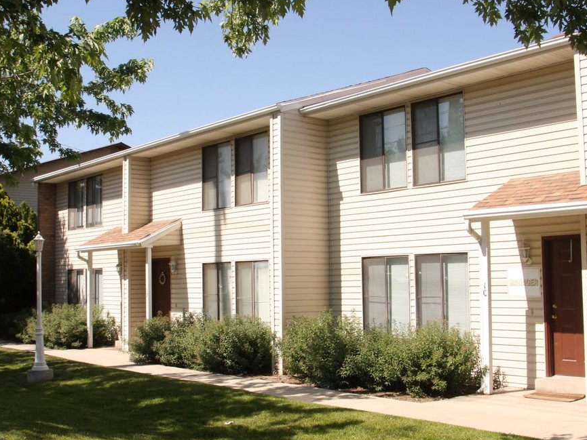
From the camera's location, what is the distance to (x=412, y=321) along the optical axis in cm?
1369

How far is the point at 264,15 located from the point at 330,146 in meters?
8.51

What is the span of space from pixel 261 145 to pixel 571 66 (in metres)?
7.35

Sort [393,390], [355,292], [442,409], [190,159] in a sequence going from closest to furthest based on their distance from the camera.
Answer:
1. [442,409]
2. [393,390]
3. [355,292]
4. [190,159]

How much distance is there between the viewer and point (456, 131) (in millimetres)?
13315

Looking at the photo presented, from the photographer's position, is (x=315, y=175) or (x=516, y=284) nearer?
(x=516, y=284)

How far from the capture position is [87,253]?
75.7 feet

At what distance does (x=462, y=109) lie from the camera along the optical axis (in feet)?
43.4

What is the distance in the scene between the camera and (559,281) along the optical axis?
1168 cm

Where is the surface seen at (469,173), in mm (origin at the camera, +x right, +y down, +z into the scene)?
(3180, -834, 12964)

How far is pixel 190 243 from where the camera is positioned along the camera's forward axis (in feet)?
61.4

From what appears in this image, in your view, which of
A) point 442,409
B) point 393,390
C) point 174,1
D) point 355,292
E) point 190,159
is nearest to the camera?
point 174,1

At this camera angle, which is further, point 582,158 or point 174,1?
point 582,158

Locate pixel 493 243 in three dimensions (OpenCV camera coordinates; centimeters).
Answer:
(348, 41, 1243)

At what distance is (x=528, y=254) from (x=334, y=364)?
3887 millimetres

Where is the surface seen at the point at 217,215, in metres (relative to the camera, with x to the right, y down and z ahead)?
(-1.86, -0.10, 17.74)

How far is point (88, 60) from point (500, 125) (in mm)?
7509

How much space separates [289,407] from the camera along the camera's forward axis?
11.0 meters

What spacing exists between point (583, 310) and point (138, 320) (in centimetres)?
1334

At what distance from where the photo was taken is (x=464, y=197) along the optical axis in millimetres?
13003

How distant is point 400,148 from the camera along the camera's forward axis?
1430 centimetres

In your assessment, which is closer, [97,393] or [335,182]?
[97,393]

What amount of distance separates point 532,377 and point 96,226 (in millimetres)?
15834
